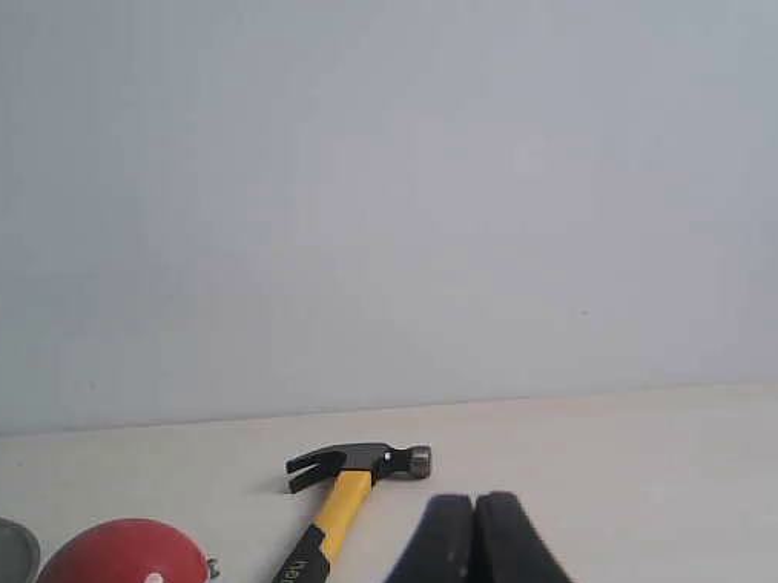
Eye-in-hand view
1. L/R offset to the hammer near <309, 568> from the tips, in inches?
3.7 inches left
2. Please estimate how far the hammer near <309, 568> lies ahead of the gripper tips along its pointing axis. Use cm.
28.3 centimeters
